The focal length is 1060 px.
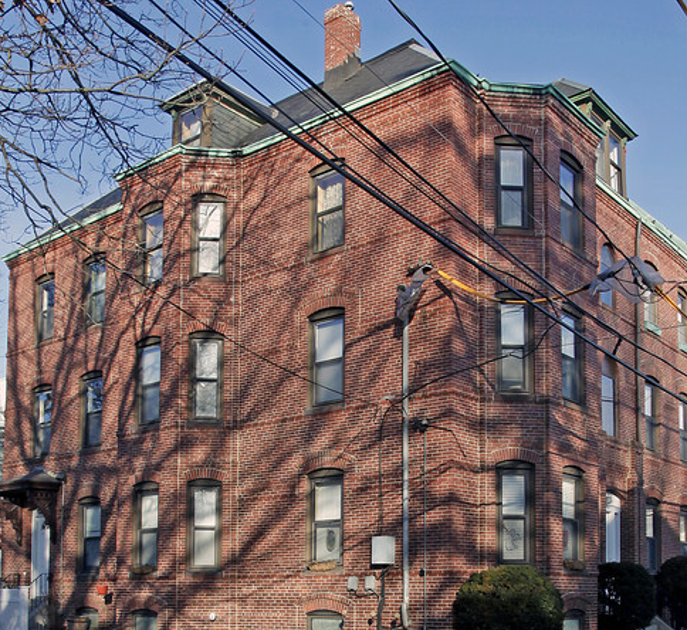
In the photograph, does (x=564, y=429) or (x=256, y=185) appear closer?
(x=564, y=429)

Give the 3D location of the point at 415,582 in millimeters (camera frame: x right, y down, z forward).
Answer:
(1268, 4733, 18705)

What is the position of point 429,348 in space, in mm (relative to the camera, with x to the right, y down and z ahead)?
(1574, 611, 19372)

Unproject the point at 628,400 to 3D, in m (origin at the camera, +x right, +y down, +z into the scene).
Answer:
(6.67, 2.02, 24.47)

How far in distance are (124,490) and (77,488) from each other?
235 centimetres

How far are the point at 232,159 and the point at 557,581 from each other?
1172 cm

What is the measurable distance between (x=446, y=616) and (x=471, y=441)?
10.2 feet

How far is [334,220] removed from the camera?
22072 mm

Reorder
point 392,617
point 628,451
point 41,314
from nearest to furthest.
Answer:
point 392,617 < point 628,451 < point 41,314

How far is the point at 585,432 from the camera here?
21038mm

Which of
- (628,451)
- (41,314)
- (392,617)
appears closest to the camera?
(392,617)

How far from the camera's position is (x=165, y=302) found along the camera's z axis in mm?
23652

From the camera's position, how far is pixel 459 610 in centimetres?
1768

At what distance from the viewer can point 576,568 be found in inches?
783

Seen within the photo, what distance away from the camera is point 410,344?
777 inches

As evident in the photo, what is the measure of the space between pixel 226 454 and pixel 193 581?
8.82 feet

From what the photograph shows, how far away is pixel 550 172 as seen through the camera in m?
20.5

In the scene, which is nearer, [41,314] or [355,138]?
[355,138]

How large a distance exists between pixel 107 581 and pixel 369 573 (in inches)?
307

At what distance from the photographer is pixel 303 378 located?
71.4 ft

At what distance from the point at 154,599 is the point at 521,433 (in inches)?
353

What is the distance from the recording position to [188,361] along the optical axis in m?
23.5
